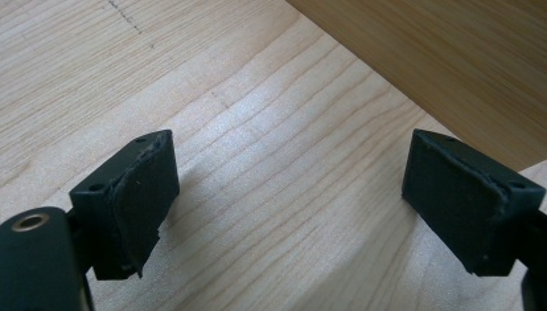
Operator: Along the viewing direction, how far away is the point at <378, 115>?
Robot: 113 millimeters
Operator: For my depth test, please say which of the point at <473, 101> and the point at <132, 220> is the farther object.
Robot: the point at <473, 101>
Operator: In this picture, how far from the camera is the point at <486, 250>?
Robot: 62 millimeters
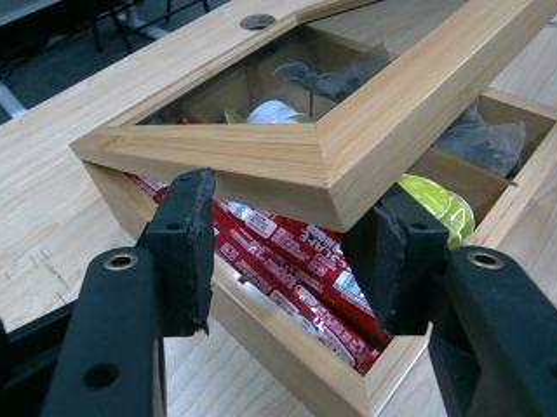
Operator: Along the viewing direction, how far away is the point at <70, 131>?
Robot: 380 millimeters
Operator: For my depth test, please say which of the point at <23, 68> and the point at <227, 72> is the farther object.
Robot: the point at <23, 68>
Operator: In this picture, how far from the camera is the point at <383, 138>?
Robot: 96 millimeters
